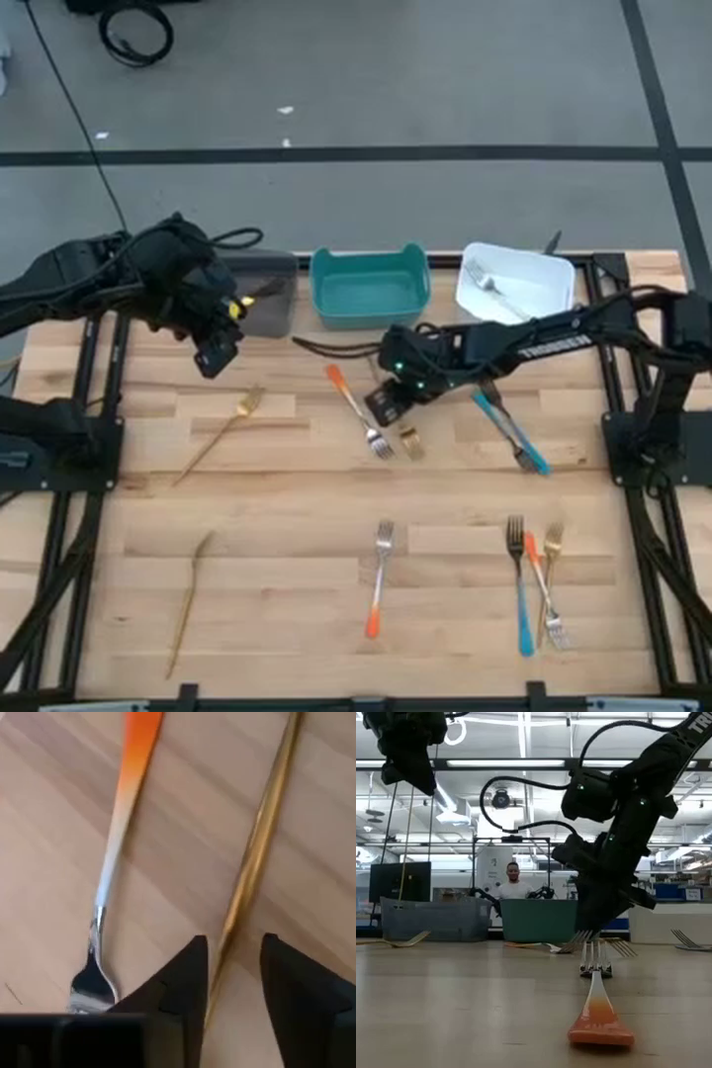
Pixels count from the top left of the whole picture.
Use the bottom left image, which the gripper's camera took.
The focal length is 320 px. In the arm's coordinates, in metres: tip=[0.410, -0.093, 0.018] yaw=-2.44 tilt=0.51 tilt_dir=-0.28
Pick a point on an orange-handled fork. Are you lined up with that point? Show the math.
Orange-handled fork: at (119, 821)
Spot straight below the gripper: (248, 941)
Gap right in the image ≈ -0.056 m
Gap up in the image ≈ 0.051 m
Image right, in the arm's axes = (cos(yaw), sin(yaw)) = (cos(-2.44), sin(-2.44)) = (-0.764, -0.645)
Image up, in the arm's axes = (-sin(yaw), cos(yaw)) = (0.645, -0.764)
Move = gap right * image right + gap up * image up = -0.056 * (-0.764, -0.645) + 0.051 * (0.645, -0.764) = (0.076, -0.003) m
New position = tip + move = (0.410, -0.093) + (0.076, -0.003) = (0.486, -0.096) m
Distance to move = sqrt(0.076^2 + (-0.003)^2) = 0.076 m
Lined up (within 0.02 m)? 0.076 >= 0.02, so no
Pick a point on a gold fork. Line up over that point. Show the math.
Gold fork: at (254, 840)
Spot straight below the gripper: (248, 941)
Gap right in the image ≈ 0.003 m
Gap up in the image ≈ 0.039 m
Image right, in the arm's axes = (cos(yaw), sin(yaw)) = (cos(-2.44), sin(-2.44)) = (-0.764, -0.645)
Image up, in the arm's axes = (-sin(yaw), cos(yaw)) = (0.645, -0.764)
Move = gap right * image right + gap up * image up = 0.003 * (-0.764, -0.645) + 0.039 * (0.645, -0.764) = (0.023, -0.032) m
New position = tip + move = (0.410, -0.093) + (0.023, -0.032) = (0.433, -0.125) m
Distance to move = sqrt(0.023^2 + (-0.032)^2) = 0.039 m
Lined up before the move (within 0.02 m)? 0.039 >= 0.02, so no
